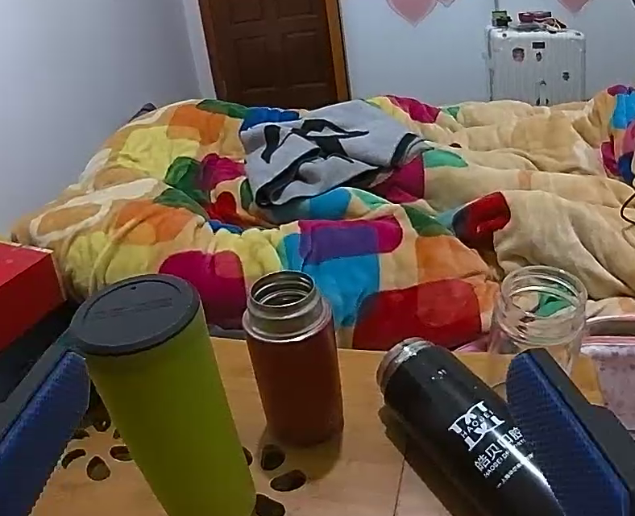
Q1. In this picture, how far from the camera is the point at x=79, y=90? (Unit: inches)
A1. Approximately 72.2 inches.

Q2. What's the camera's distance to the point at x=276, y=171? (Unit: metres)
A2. Roughly 0.882 metres from the viewpoint.

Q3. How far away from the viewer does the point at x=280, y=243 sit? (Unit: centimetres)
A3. Approximately 69.0 centimetres.

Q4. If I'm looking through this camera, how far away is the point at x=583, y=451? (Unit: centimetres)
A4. Somewhere near 8.2 centimetres.

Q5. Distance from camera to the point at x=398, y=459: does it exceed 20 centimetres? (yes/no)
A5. Yes

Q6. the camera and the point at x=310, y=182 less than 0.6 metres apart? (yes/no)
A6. No

